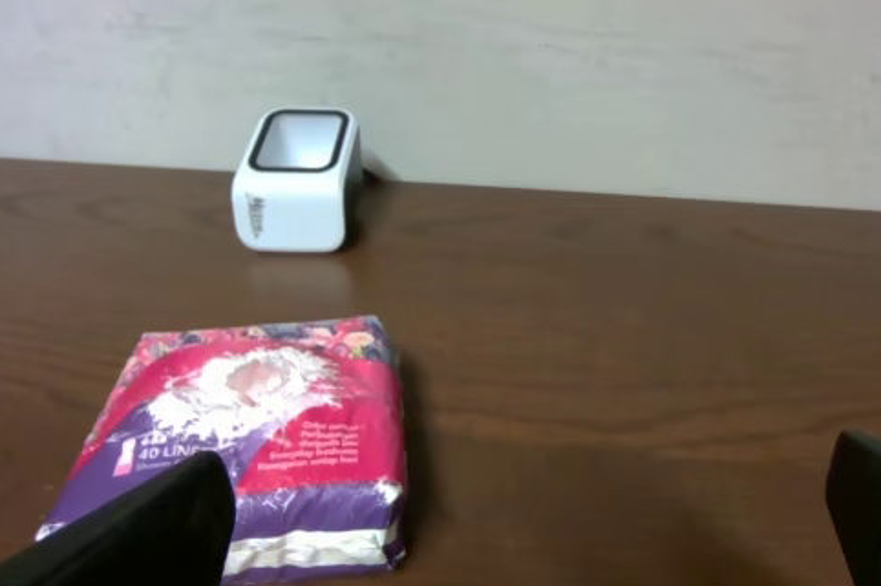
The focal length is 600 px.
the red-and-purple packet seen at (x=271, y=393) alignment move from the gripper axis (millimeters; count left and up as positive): [+106, -78]
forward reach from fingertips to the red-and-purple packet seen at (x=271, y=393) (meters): 0.138
